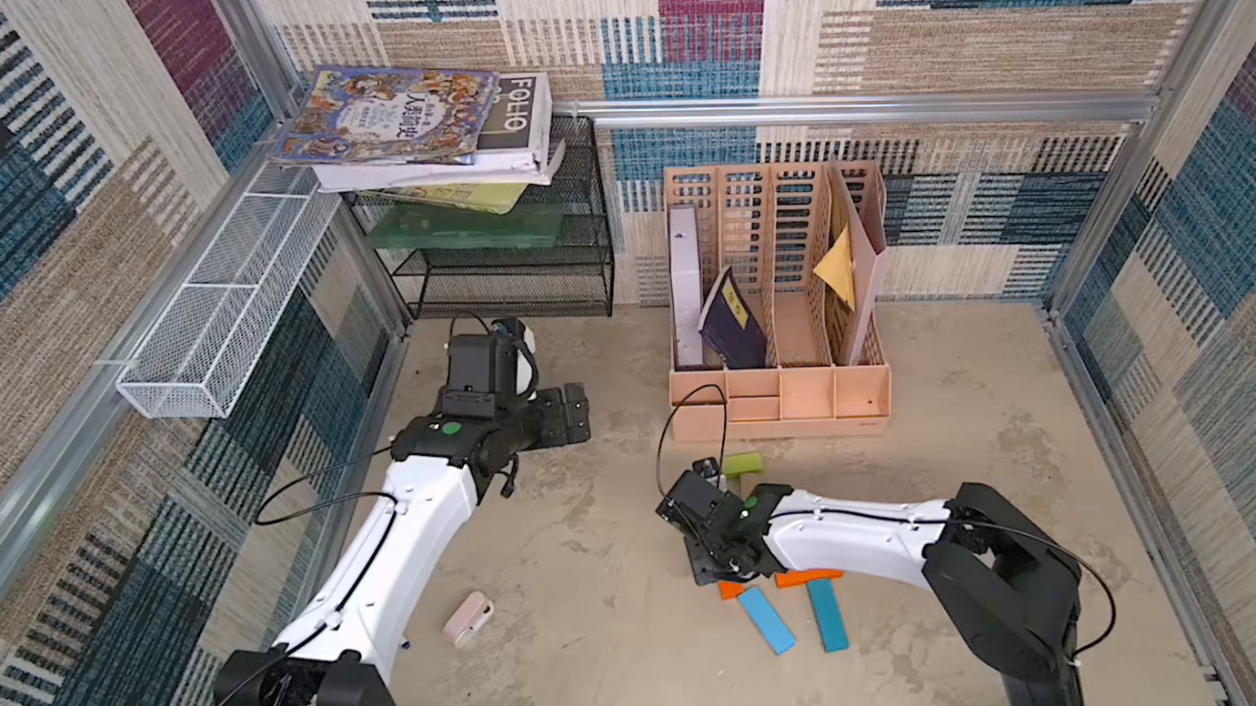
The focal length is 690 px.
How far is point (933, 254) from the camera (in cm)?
119.8
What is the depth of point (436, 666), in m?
0.856
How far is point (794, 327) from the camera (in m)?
1.192
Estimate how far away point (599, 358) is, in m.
1.163
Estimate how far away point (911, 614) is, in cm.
88.0
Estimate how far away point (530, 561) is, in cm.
93.8
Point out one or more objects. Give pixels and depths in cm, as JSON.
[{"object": "teal building block", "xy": [831, 630], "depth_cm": 87.6}, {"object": "white wire mesh basket", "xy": [202, 349], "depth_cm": 72.1}, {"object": "peach desk file organizer", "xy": [759, 290], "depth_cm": 123.8}, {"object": "pink eraser box", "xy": [462, 629], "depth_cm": 85.5}, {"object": "dark navy notebook", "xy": [728, 321], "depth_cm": 106.6}, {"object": "white binder in organizer", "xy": [684, 218], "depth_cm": 106.5}]
